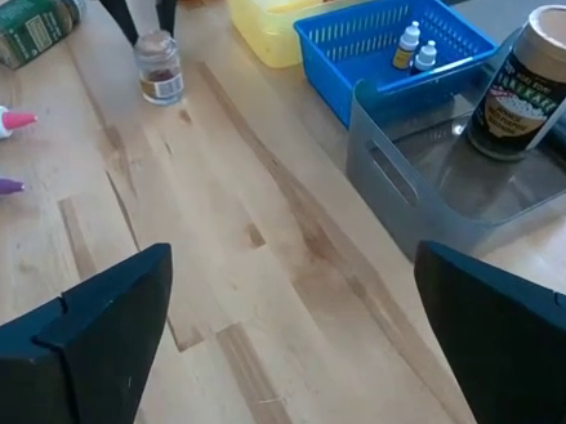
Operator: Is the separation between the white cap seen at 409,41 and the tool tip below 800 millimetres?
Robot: yep
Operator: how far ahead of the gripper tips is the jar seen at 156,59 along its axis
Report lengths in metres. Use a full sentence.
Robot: Looking down the gripper's axis, the fingertips are behind the jar seen at 156,59 by 0.297 metres.
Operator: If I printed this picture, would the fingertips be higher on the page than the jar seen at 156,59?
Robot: Nope.
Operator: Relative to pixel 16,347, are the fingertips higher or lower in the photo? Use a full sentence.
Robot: In the photo, the fingertips appear higher than pixel 16,347.
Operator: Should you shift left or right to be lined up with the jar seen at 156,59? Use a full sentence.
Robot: Aligning the TCP with the jar seen at 156,59 requires a shift to the left.
